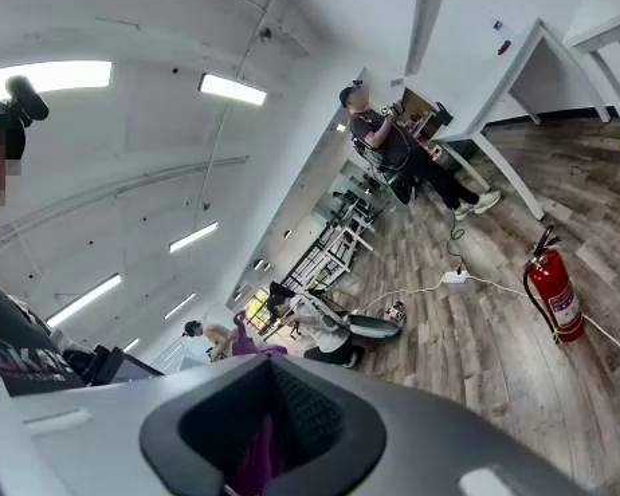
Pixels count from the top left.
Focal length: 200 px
**From the viewpoint of this shot, is the spot at (x=169, y=177) under 1 m away?
A: Yes B: No**
B

**Would you say the spot at (x=392, y=276) lies more than 4 m from where the camera is?
A: No B: Yes**
A

**How far away from the viewer does the spot at (x=297, y=118) sit?
A: 7.8 m B: 2.5 m C: 3.6 m D: 5.3 m**
C

